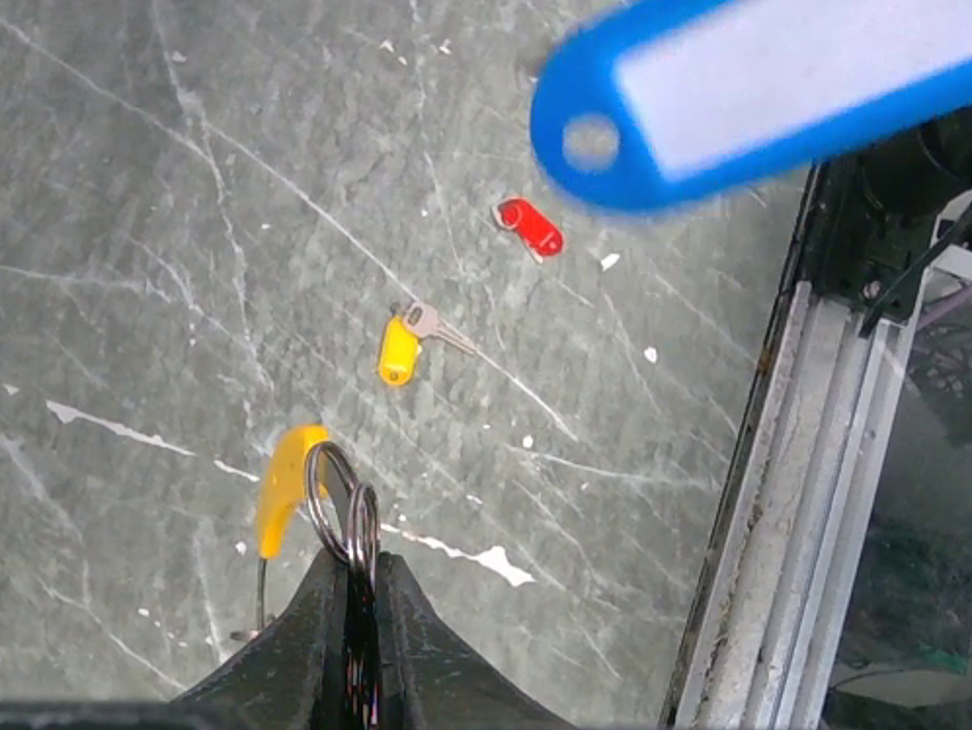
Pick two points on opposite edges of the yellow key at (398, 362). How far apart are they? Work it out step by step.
True size ≈ 4.2 cm
Opposite edges: (394, 386), (405, 324)
Size in the image = √((405 − 394)² + (386 − 324)²) = 63 px
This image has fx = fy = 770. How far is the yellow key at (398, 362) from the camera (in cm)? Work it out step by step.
Depth = focal length × true size ÷ size in the image = 770 × 4.2 ÷ 63 = 51.3 cm
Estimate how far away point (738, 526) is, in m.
0.503
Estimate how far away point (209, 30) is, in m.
0.537
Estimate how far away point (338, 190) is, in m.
0.522
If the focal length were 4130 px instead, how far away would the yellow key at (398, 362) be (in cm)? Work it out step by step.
Depth = focal length × true size ÷ size in the image = 4130 × 4.2 ÷ 63 = 275.3 cm
